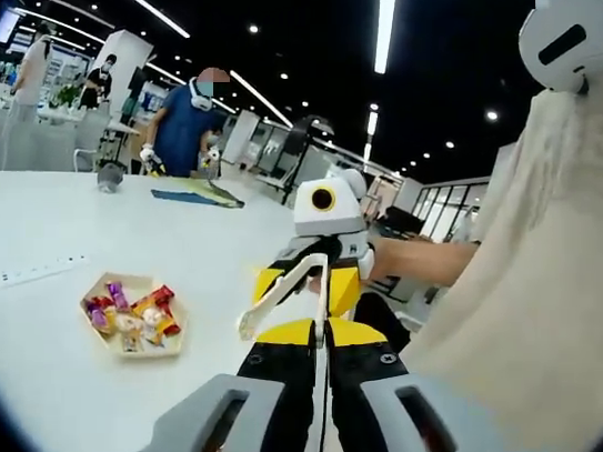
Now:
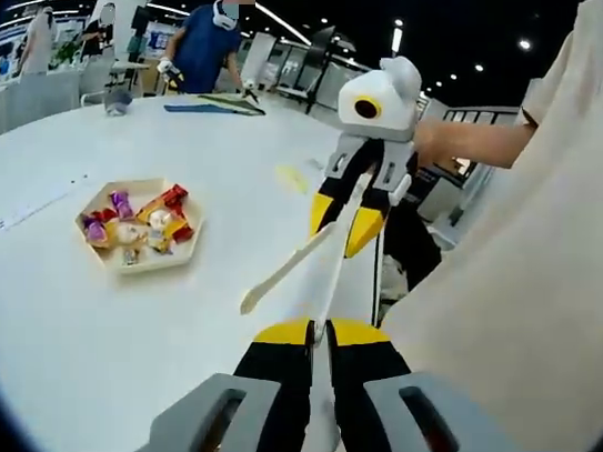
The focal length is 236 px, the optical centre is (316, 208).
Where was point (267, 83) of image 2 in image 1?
[248, 163]
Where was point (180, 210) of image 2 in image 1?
[168, 309]
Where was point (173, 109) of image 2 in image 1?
[160, 195]
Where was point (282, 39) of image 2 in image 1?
[265, 119]
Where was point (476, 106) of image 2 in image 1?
[450, 180]
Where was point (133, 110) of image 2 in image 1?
[123, 189]
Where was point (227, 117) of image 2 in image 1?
[208, 208]
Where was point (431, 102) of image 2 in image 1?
[406, 181]
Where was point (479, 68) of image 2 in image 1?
[450, 145]
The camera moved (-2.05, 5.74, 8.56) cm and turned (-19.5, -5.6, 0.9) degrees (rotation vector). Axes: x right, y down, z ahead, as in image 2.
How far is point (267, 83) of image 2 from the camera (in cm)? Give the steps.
In image 1: (248, 163)
Lens distortion: too large to triangulate
Depth by eye ≈ 546.5 cm
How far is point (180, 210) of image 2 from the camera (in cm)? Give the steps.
In image 1: (168, 309)
Lens distortion: too large to triangulate
Depth by eye ≈ 33.3 cm
